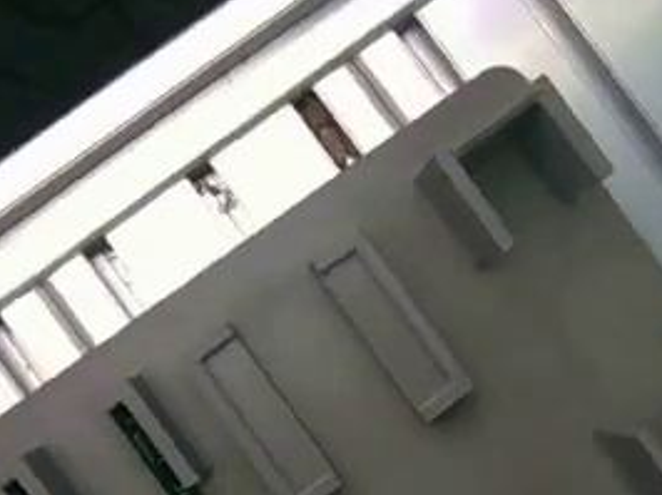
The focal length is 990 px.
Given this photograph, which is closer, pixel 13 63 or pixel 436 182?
pixel 436 182

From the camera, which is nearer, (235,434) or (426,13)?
(235,434)

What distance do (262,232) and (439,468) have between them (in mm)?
89

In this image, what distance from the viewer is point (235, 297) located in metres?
0.296

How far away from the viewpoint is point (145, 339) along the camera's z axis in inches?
11.60

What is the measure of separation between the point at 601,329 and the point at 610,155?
56mm

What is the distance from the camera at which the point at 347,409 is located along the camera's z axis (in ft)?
0.965

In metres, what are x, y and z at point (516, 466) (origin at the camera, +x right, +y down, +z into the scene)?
(0.056, 0.066, 0.294)

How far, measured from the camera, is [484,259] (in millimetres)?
290

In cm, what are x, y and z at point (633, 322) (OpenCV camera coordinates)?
(9.2, 2.3, 30.0)

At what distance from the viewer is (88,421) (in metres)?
0.292

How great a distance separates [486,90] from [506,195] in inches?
1.30

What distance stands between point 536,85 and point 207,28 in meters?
0.106

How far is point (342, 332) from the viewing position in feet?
0.972

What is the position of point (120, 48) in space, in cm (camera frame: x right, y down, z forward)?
(-24.2, -22.8, 115.1)

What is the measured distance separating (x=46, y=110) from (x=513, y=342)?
941 millimetres

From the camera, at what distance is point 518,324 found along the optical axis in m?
0.299

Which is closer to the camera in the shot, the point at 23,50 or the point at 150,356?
the point at 150,356

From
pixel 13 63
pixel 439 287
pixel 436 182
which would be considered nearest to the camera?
pixel 436 182

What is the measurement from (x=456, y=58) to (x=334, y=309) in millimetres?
89

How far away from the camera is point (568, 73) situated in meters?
0.315

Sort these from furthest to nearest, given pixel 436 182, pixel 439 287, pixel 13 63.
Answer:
1. pixel 13 63
2. pixel 439 287
3. pixel 436 182

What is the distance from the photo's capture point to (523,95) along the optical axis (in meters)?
0.268
